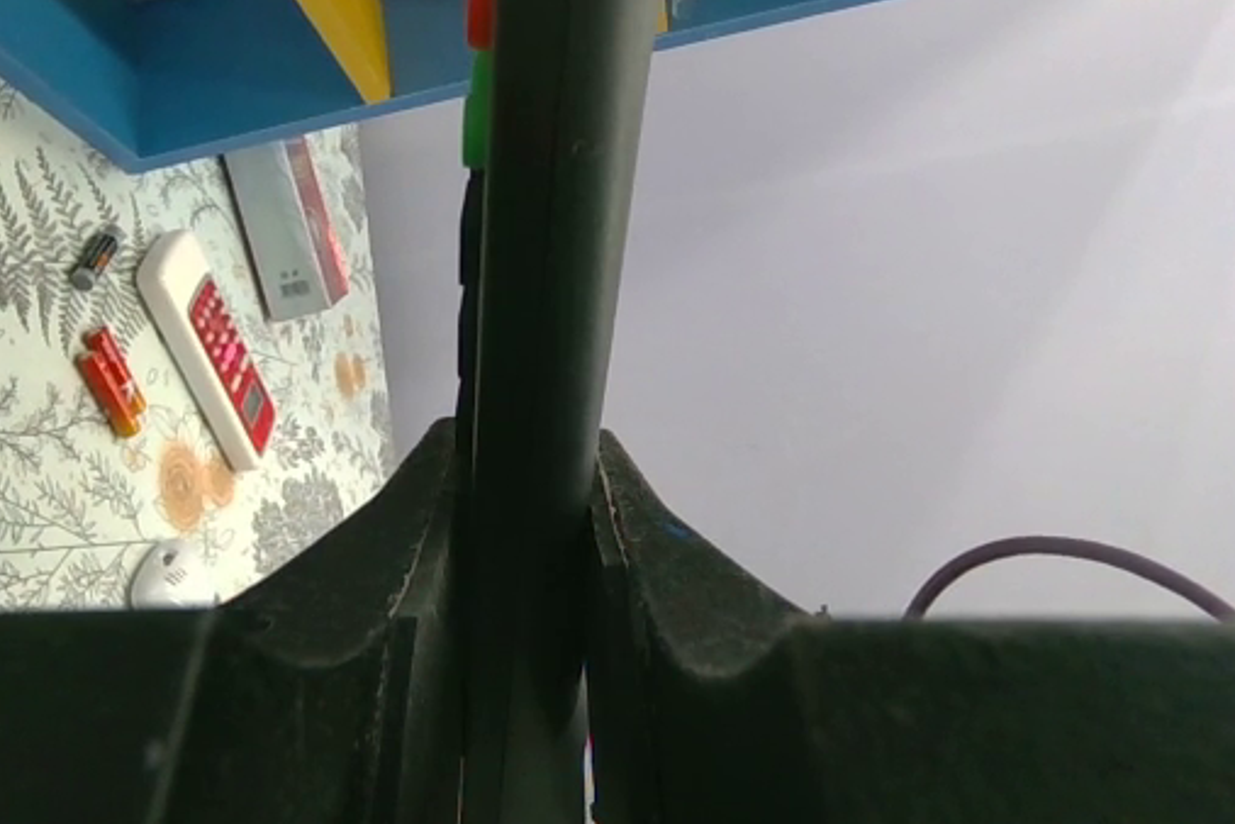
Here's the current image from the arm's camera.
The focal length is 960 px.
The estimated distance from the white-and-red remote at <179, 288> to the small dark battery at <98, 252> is 52 mm.
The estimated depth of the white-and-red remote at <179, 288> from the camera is 475 mm.
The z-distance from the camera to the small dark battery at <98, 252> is 429 mm.
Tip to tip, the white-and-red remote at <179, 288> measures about 131 mm.
